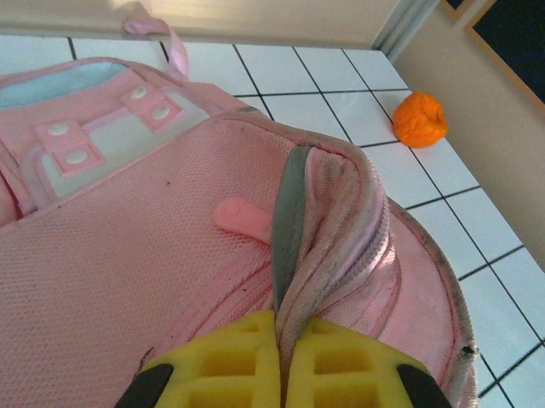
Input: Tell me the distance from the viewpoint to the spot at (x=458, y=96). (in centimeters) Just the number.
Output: 55.6
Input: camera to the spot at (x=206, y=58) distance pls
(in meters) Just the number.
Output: 0.431
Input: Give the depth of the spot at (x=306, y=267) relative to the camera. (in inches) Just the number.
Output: 3.2
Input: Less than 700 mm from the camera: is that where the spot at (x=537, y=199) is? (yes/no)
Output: Yes
